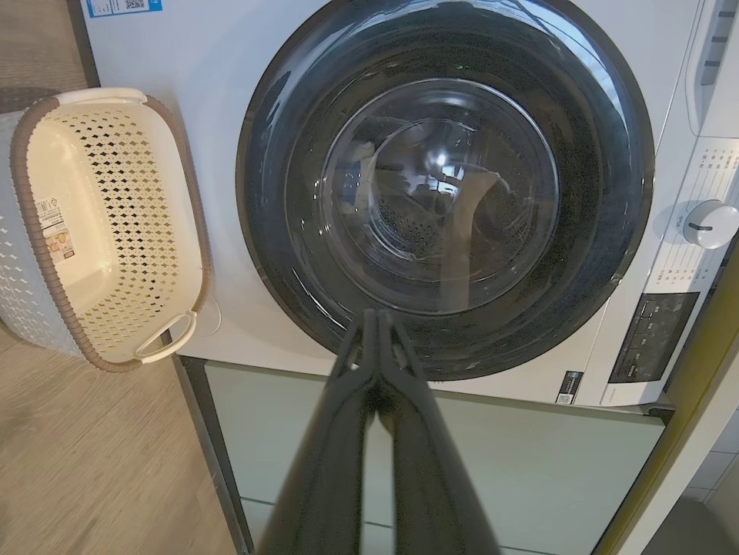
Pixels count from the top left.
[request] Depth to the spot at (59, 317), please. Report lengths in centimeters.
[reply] The depth is 35.4 centimetres.
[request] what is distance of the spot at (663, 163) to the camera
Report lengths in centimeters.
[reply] Somewhere near 39.1 centimetres.
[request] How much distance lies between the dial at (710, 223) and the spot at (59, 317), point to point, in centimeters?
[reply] roughly 68.2 centimetres
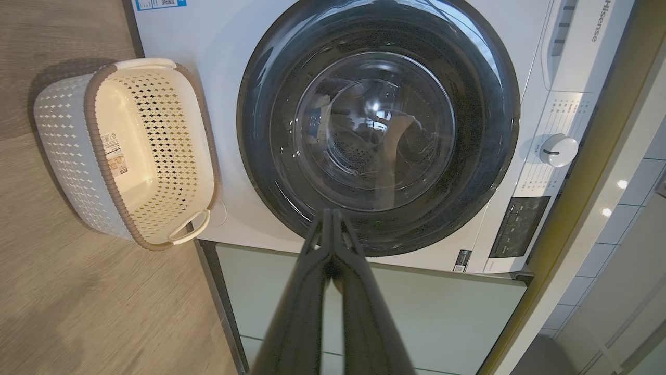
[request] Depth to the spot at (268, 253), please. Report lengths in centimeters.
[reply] The depth is 63.1 centimetres.
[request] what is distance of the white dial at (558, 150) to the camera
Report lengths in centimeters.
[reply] Somewhere near 40.2 centimetres.
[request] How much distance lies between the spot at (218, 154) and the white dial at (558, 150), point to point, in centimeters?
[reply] roughly 63.0 centimetres
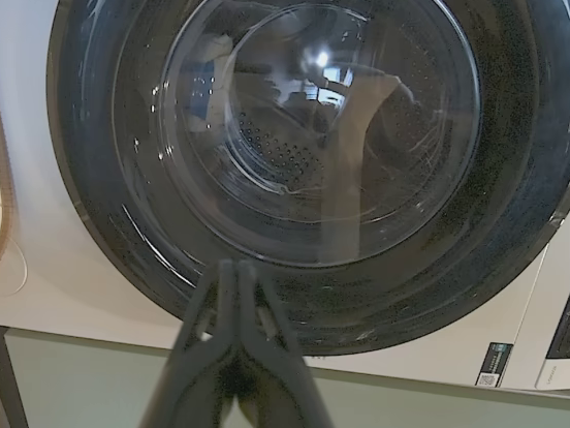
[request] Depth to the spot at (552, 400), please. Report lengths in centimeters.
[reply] The depth is 56.9 centimetres.
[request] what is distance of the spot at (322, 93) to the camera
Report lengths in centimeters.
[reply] Somewhere near 47.3 centimetres.
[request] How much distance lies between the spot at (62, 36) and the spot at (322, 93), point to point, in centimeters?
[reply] roughly 23.8 centimetres
